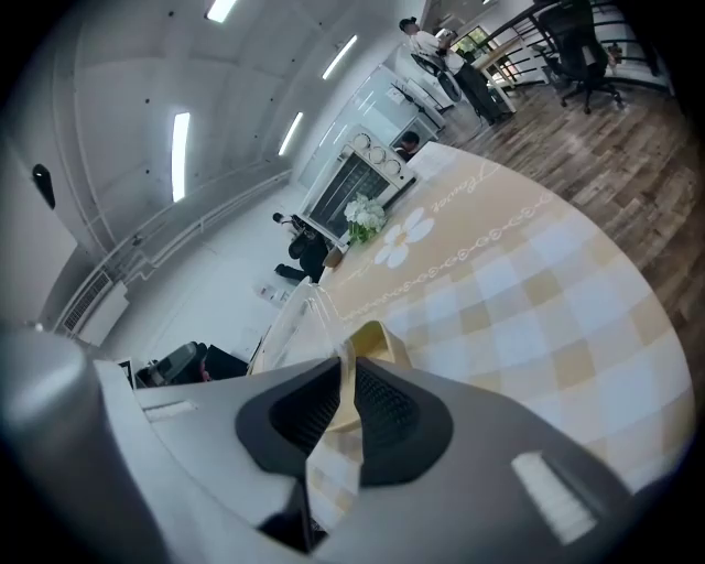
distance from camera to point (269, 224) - 4.0 meters
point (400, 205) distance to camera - 0.5 meters
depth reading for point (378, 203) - 0.6 meters
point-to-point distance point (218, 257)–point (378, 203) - 3.6 meters
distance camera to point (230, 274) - 2.9 meters
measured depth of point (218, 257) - 2.9 meters
